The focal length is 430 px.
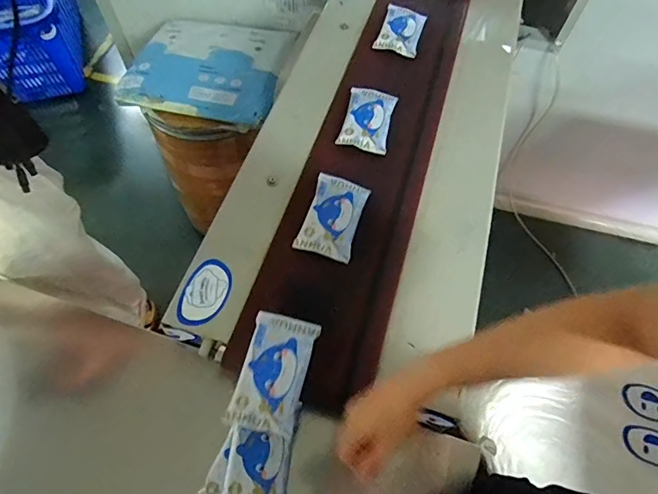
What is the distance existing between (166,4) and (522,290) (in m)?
1.501

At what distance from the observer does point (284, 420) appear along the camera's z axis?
52.1cm

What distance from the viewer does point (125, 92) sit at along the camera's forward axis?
1146mm

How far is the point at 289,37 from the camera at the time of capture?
4.031ft

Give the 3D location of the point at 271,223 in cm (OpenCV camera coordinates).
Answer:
(-9.2, -3.7, 68.4)

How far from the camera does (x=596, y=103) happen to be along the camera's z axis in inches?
49.40

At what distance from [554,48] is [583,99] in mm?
207

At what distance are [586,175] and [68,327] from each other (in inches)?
65.73

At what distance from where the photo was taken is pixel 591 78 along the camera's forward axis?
1184 mm

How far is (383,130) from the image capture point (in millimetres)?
756

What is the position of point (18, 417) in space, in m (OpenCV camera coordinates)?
(-0.558, 0.307, 0.778)

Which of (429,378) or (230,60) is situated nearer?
(429,378)

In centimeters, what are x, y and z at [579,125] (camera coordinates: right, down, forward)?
(78.6, -37.9, 135.6)

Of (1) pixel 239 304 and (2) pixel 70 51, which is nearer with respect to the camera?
(1) pixel 239 304

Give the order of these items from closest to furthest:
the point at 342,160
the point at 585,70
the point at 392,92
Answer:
the point at 342,160, the point at 392,92, the point at 585,70

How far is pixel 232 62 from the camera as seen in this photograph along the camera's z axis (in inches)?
46.17

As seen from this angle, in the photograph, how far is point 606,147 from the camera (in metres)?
1.430

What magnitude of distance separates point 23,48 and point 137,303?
1.249m

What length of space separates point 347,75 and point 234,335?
54.6 cm

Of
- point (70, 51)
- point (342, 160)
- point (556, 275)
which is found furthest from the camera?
point (70, 51)

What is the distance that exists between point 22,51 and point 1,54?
15.2 cm

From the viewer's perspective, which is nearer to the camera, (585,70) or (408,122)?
(408,122)

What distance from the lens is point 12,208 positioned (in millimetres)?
629
